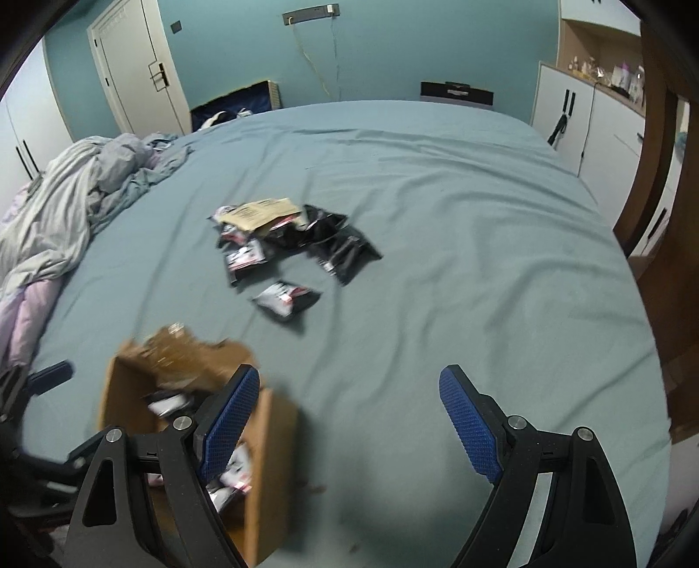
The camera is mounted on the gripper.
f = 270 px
point (507, 341) camera range: 229 mm
range to the box at (261, 437): 141 mm
point (177, 371) farther than point (494, 412) by: 90 mm
nearer item, point (436, 259) vs point (352, 85): point (436, 259)
